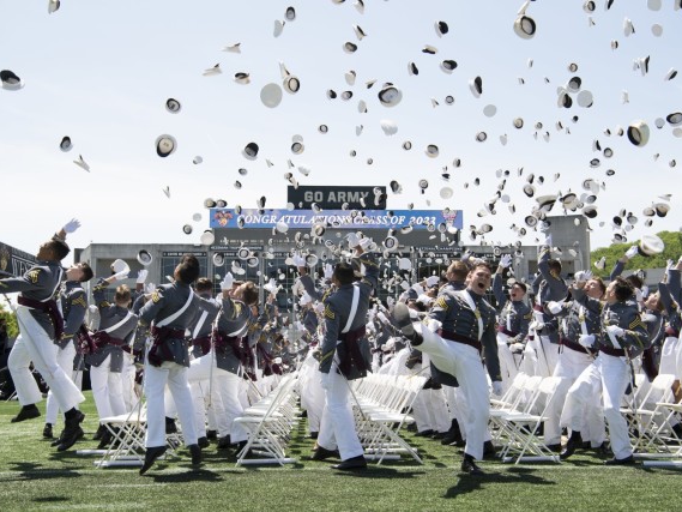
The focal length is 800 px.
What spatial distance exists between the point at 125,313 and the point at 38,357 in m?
2.46

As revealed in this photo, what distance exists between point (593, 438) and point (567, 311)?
1551 millimetres

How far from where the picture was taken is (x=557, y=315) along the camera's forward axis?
34.2ft

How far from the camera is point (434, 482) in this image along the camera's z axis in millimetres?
7074

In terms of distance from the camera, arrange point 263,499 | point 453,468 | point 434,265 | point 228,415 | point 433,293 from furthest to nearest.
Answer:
1. point 434,265
2. point 433,293
3. point 228,415
4. point 453,468
5. point 263,499

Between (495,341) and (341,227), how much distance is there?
65675 millimetres

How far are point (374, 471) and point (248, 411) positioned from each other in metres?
2.13

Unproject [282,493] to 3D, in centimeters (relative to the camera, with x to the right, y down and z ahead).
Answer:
(-48, 193, 650)

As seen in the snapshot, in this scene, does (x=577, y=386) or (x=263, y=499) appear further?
(x=577, y=386)

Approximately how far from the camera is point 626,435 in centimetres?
833

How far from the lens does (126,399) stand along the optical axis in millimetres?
11971

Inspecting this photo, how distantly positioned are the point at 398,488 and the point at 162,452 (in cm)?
251

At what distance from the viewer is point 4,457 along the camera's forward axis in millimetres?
9433

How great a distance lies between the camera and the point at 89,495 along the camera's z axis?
21.1 ft

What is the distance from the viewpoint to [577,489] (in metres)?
6.62

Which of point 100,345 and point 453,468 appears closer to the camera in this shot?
point 453,468

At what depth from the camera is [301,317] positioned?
2028 centimetres

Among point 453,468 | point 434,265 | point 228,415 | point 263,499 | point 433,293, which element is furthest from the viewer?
point 434,265

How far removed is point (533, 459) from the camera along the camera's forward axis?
340 inches

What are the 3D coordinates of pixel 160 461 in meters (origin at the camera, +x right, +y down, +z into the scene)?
(-2.02, 2.29, 8.96)

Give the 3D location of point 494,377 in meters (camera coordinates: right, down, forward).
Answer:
(1.53, 1.20, 7.98)

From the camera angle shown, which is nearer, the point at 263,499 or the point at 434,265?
the point at 263,499

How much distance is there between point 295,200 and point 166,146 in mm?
65768
